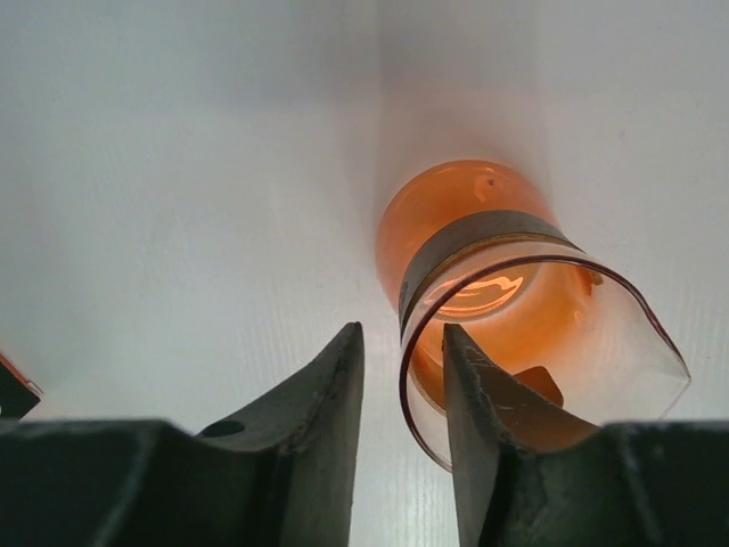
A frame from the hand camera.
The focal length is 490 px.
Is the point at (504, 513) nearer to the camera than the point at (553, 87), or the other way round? the point at (504, 513)
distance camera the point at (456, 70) 0.222 m
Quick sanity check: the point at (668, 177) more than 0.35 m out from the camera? no
